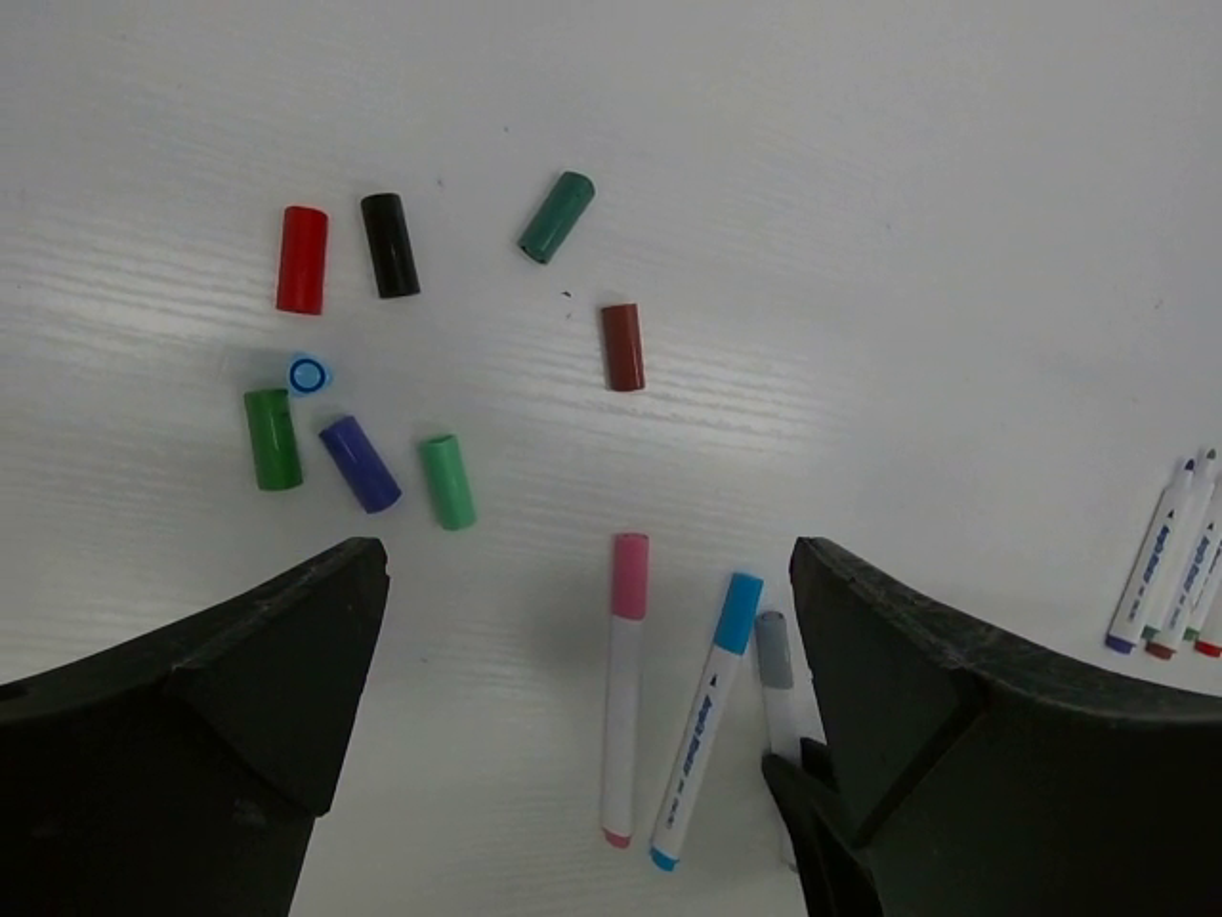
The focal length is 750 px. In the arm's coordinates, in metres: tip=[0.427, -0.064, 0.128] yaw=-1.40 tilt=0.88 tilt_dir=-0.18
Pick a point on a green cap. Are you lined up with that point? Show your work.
Green cap: at (440, 453)
Spot straight below the gripper: (472, 494)
Gap right in the image ~ -0.010 m
Gap up in the image ~ 0.014 m
Image right, in the arm's axes = (cos(yaw), sin(yaw)) = (cos(-1.40), sin(-1.40)) = (0.170, -0.985)
Image up, in the arm's axes = (-sin(yaw), cos(yaw)) = (0.985, 0.170)
Move = gap right * image right + gap up * image up = -0.010 * (0.170, -0.985) + 0.014 * (0.985, 0.170) = (0.012, 0.012) m
New position = tip + move = (0.427, -0.064) + (0.012, 0.012) = (0.439, -0.052) m
Distance to move = sqrt(0.012**2 + 0.012**2) = 0.017 m
Lined up (within 0.02 m)? 0.017 < 0.02, so yes
